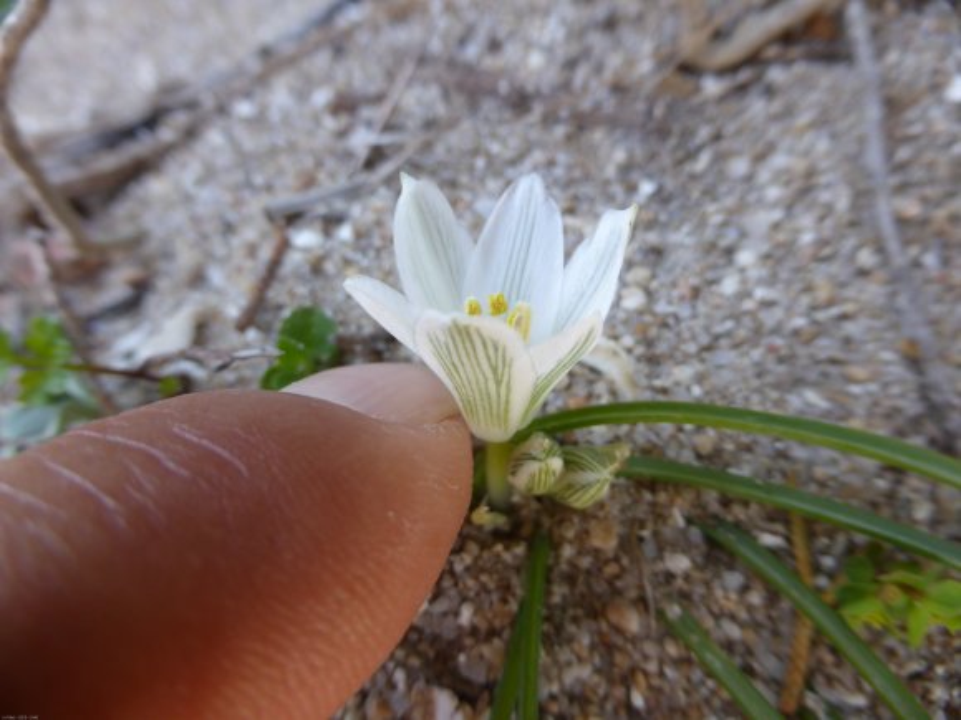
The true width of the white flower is 0.7 inches.
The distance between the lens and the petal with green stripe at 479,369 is 2.9 inches.
